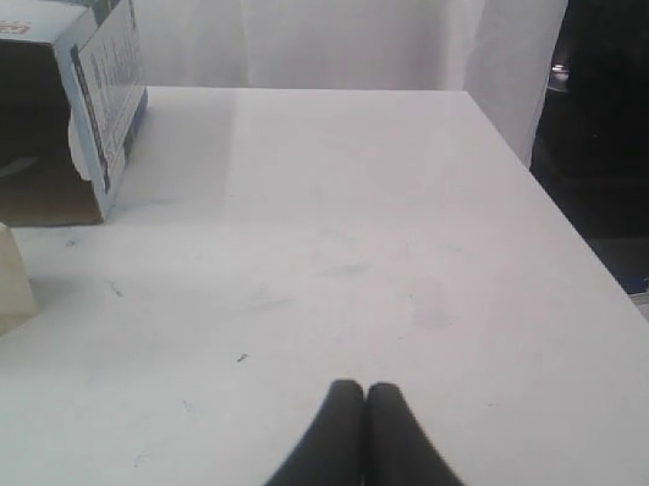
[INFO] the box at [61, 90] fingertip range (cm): 37.4
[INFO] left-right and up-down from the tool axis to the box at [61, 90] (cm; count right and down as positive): -19.5, -4.2
